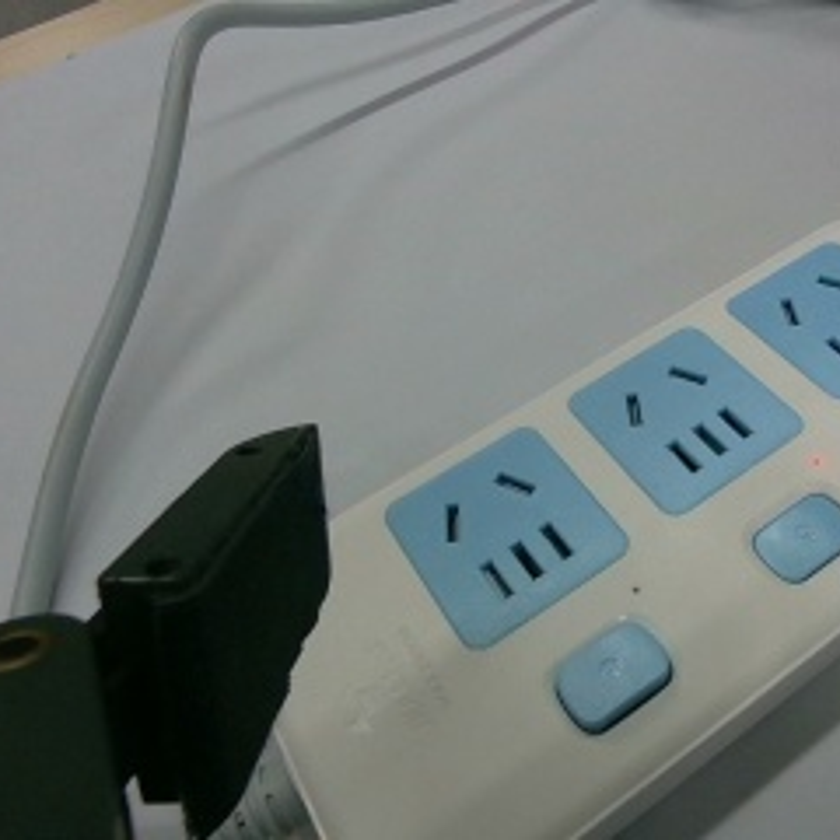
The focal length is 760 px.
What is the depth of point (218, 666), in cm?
6.7
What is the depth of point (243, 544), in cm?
7.3
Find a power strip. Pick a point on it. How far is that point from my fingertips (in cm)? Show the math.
Where the fingertips would meet: pixel (593, 471), depth ≈ 11.4 cm
Power strip: pixel (586, 607), depth ≈ 13.0 cm
Ahead = object depth − fingertip depth = 13.0 − 11.4 = 1.6 cm
Right of the fingertips ≈ 0.0 cm
Down from the fingertips ≈ 2.5 cm
Total distance = √(ahead² + right² + down²) = √(1.6² + 0.0² + 2.5²) = 3.0 cm
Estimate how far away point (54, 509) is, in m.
0.18
